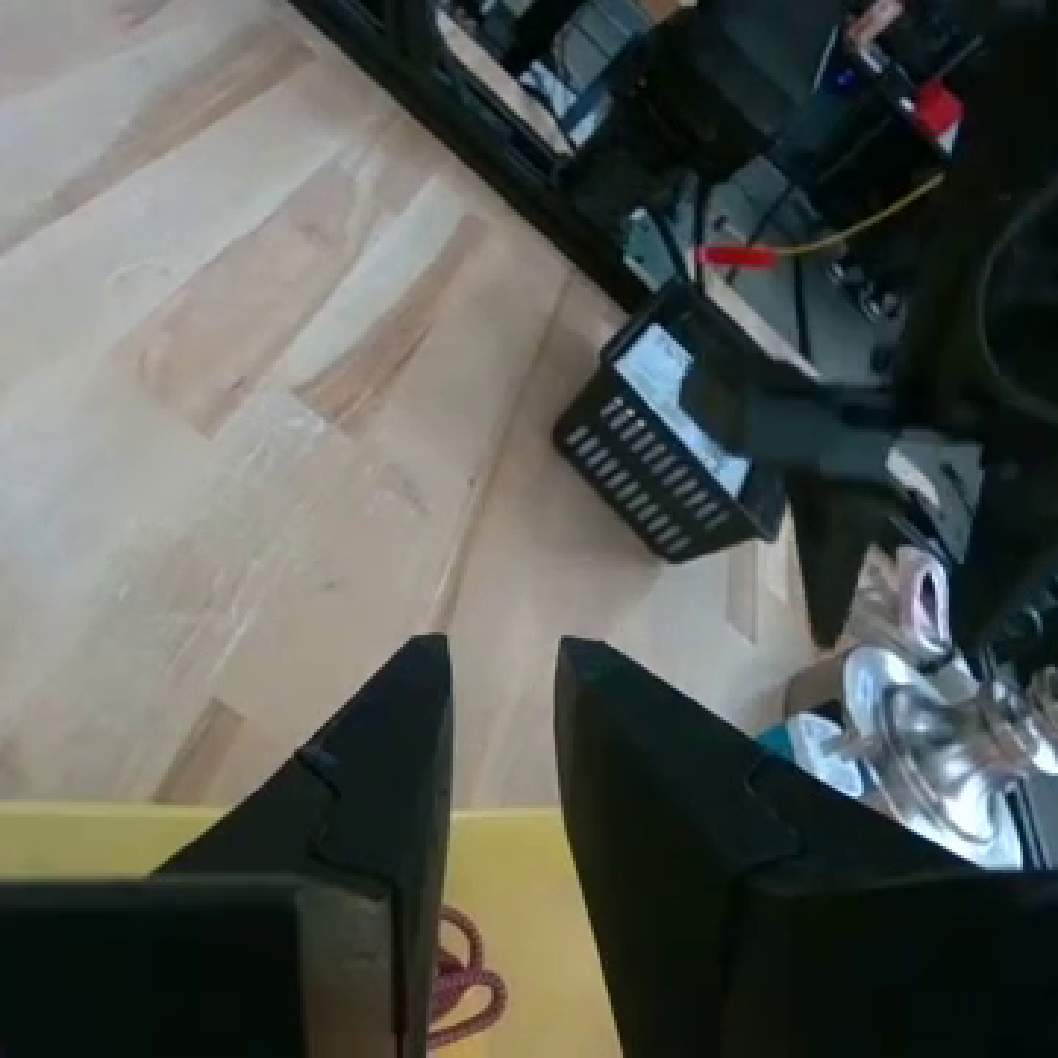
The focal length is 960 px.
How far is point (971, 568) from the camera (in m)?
0.355
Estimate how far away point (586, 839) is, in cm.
9.3
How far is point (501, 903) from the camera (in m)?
0.253
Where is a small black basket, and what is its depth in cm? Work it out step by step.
Position in the image: (700, 501)
Edge pixels: (606, 350), (778, 522)
Size in pixels = sqrt((778 - 606)^2 + (522 - 350)^2) = 243 px
Real size: about 11.3 cm
Depth = focal length * real size / size in pixels = 960 * 11.3 / 243 = 44.6 cm
